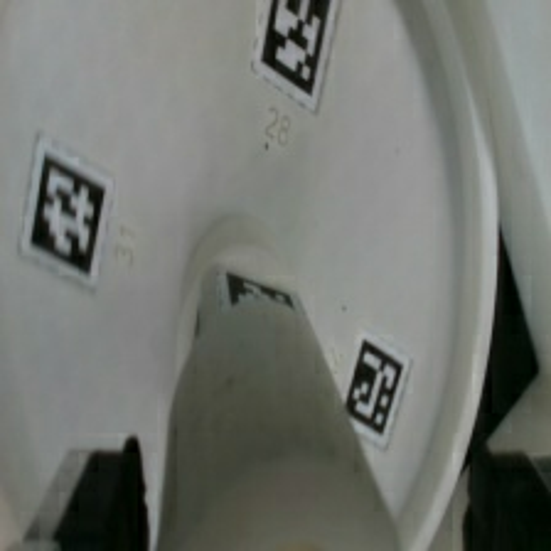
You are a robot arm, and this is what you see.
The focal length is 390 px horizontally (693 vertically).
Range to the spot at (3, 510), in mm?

144 millimetres.

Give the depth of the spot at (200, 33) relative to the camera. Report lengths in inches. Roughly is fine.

I'd say 5 inches.

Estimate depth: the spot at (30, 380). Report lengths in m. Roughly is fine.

It's 0.14 metres away.

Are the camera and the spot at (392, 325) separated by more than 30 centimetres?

No

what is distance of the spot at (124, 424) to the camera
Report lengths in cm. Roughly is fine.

The spot at (124, 424) sits about 15 centimetres away.

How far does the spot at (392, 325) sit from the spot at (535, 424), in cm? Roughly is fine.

Close to 7 centimetres.

